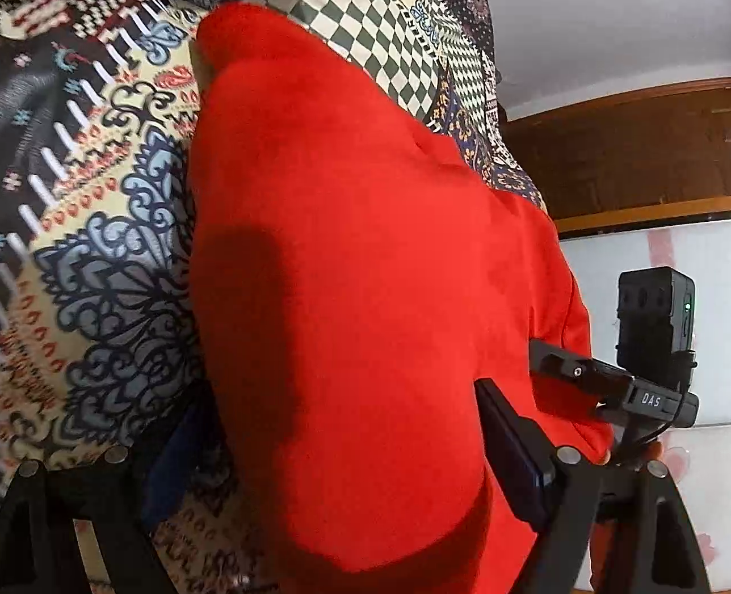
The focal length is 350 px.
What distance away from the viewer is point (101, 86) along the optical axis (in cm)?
7.8

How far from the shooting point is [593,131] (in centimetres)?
150.9

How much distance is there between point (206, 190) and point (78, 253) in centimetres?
4.4

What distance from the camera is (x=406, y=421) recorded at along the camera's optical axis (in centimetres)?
7.9

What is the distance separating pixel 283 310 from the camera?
7.6cm

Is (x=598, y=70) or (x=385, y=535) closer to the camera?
(x=385, y=535)

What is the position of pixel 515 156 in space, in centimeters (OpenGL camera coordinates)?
(91.8, 83.6, -185.7)

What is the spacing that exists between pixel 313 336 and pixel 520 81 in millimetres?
2140

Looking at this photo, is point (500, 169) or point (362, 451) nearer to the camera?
point (362, 451)

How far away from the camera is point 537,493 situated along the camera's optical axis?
0.066 m

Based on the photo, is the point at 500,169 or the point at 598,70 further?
the point at 598,70

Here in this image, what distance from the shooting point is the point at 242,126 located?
83mm

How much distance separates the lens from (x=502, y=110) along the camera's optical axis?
1883mm

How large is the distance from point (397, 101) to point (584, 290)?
46.42 inches

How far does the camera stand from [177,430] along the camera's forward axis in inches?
3.06

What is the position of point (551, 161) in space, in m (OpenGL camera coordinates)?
(1.081, 0.768, -1.701)

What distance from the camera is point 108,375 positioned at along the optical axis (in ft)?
0.266

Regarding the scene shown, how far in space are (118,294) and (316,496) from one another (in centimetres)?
7.9

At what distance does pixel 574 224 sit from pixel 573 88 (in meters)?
1.120

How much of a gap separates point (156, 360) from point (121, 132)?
76 millimetres

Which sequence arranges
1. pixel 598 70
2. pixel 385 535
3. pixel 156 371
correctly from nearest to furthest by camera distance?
1. pixel 385 535
2. pixel 156 371
3. pixel 598 70

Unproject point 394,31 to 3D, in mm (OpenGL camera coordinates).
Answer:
(24, 191, -199)

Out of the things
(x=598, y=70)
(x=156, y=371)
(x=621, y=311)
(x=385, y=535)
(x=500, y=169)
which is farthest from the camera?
(x=598, y=70)
